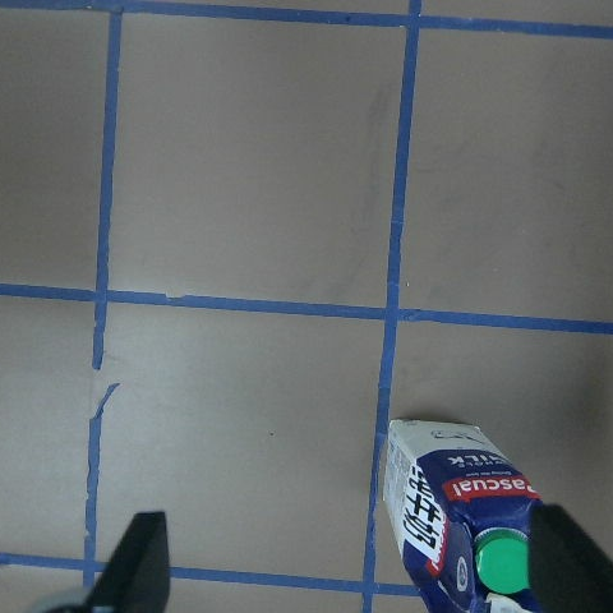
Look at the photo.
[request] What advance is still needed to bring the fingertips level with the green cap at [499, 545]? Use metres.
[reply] 0.145 metres
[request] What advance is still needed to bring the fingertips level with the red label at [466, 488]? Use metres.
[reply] 0.173 metres
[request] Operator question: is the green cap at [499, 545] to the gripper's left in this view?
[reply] No
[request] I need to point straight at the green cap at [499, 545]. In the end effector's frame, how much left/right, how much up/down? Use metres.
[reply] Right by 0.093 metres, down by 0.082 metres
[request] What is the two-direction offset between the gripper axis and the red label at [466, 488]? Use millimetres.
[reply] Right by 83 millimetres, down by 62 millimetres
